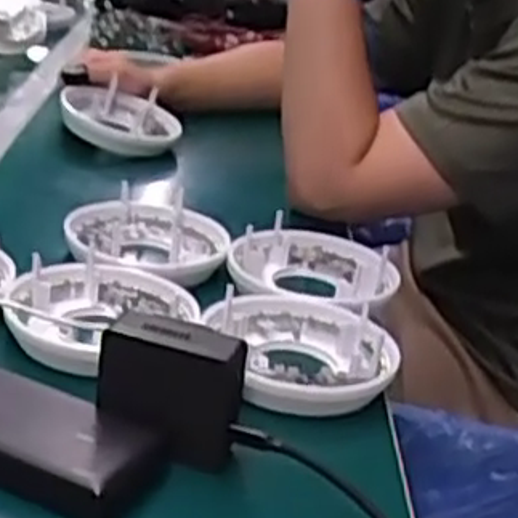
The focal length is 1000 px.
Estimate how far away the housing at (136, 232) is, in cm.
81.4
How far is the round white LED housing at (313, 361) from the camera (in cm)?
67.9
